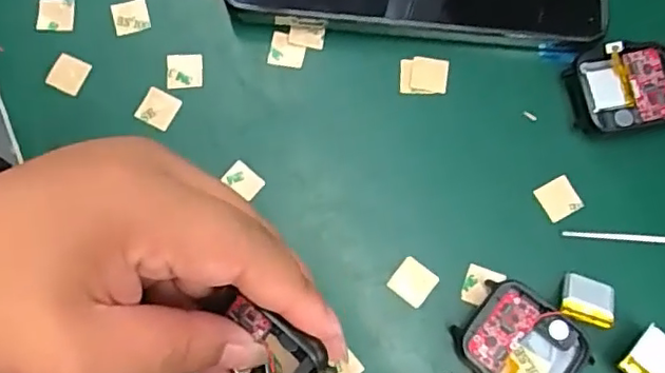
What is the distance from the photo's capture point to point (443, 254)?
25.9 centimetres

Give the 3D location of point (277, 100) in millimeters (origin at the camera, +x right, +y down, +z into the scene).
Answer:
(-24, -37, 275)

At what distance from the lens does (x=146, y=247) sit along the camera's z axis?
7.04 inches

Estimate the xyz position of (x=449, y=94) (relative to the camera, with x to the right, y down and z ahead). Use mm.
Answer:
(50, -40, 273)

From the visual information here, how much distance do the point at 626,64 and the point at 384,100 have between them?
0.335 feet

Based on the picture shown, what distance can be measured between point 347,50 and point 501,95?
0.069 meters

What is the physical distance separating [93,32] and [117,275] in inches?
5.62

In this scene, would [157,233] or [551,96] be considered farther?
[551,96]

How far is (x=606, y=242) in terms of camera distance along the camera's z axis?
258mm

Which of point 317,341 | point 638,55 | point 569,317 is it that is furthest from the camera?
point 638,55

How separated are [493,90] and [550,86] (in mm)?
24

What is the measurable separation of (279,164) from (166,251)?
0.307 feet

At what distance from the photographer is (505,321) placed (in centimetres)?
24.4

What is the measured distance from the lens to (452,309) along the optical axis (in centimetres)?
25.4

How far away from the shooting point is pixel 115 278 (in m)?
0.185

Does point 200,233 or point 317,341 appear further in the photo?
point 317,341

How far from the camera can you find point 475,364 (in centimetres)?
24.0

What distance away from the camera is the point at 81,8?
0.284 m

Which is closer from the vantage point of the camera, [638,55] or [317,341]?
[317,341]

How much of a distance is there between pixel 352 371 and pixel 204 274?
0.287 ft

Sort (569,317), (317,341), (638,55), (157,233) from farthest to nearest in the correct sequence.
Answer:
(638,55) > (569,317) > (317,341) > (157,233)

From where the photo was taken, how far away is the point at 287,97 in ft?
0.905

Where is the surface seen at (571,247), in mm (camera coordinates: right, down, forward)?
(97, 25, 258)
